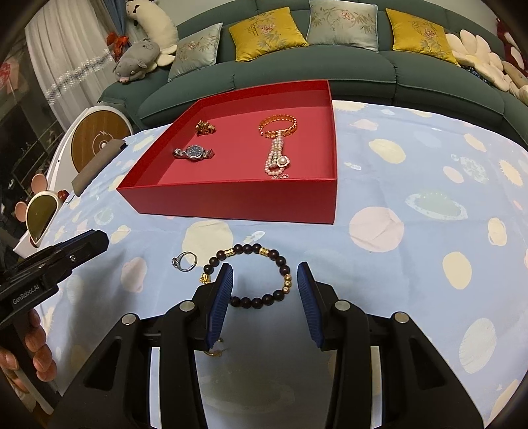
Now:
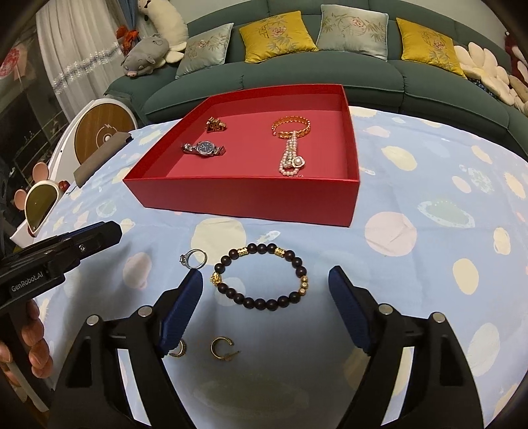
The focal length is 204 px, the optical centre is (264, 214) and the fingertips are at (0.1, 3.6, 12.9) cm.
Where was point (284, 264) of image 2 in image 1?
[269, 263]
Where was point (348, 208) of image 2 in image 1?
[331, 206]
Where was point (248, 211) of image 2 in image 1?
[236, 213]
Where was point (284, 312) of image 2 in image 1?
[269, 309]
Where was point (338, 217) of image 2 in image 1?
[322, 215]
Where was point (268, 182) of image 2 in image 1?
[253, 185]
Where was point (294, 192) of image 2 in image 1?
[278, 192]
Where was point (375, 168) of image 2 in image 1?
[362, 162]
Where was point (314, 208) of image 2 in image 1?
[296, 207]
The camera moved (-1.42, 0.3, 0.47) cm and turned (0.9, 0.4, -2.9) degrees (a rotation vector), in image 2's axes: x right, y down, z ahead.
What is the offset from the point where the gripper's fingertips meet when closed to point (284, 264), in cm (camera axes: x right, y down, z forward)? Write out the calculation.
Same point in image 1: (269, 263)
Lens distortion: small
With the camera's turn undone = (269, 263) rotated by (-0.9, -0.4, 2.9) degrees = (265, 267)
Parallax in x = 265 − 284 = -19 px
Pixels from centre = 265 − 264 = 1 px
Depth = (focal length × move right − pixels from centre × move ahead) / parallax = (204 × (-1.42) − 1 × 0.47) / (-19) = (-289.68 − 0.47) / (-19) = -290.15 / (-19) = 15.3 cm
Right of the camera ≈ 1.6 cm
Down from the camera ≈ 3.9 cm
From the fingertips = (right, down, depth) − fingertips = (1.6, 3.9, 15.3) − (0.1, 3.6, 12.9) = (1.5, 0.3, 2.4) cm
Between the fingers? no
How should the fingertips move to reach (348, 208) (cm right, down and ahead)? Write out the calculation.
Same point in image 1: (331, 206)
Lens distortion: too large to triangulate
Estimated depth ≈ 13.9 cm
Right of the camera ≈ 6.1 cm
Down from the camera ≈ -0.4 cm
From the fingertips = (right, down, depth) − fingertips = (6.1, -0.4, 13.9) − (0.1, 3.6, 12.9) = (6.0, -4.0, 1.0) cm
Between the fingers? no
